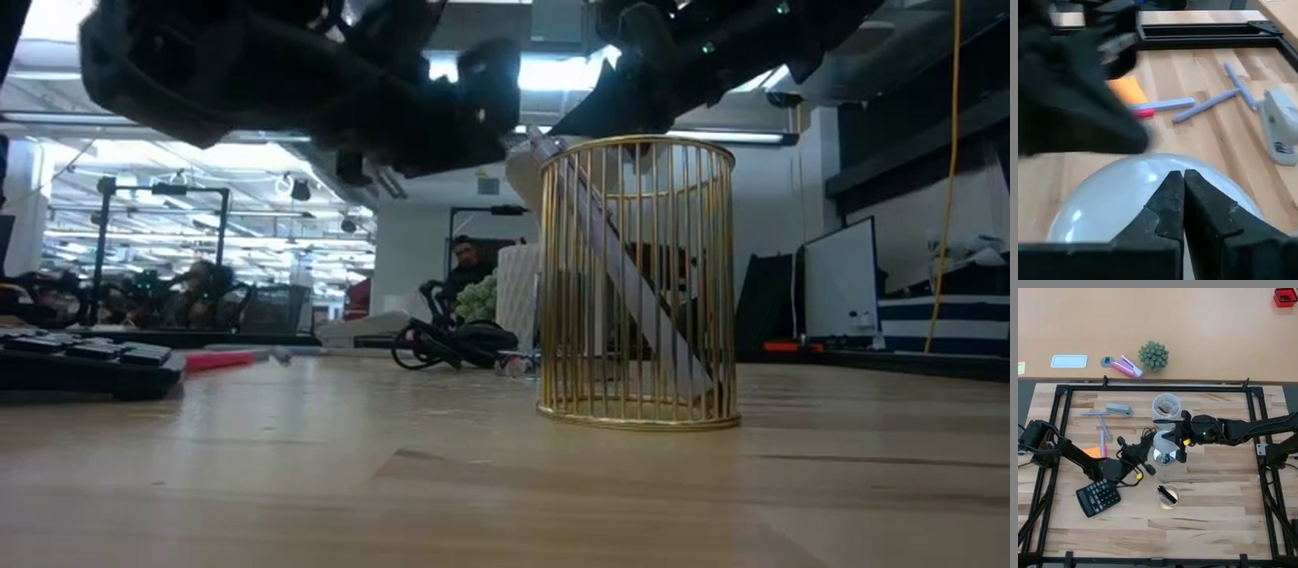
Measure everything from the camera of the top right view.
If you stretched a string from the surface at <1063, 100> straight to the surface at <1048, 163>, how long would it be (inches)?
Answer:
6.9 in
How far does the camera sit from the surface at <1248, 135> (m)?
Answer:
0.326 m
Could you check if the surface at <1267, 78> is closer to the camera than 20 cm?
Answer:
No
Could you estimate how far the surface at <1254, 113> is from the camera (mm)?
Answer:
350 mm
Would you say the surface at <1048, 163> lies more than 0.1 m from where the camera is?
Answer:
Yes
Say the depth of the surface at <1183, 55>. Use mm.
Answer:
421 mm
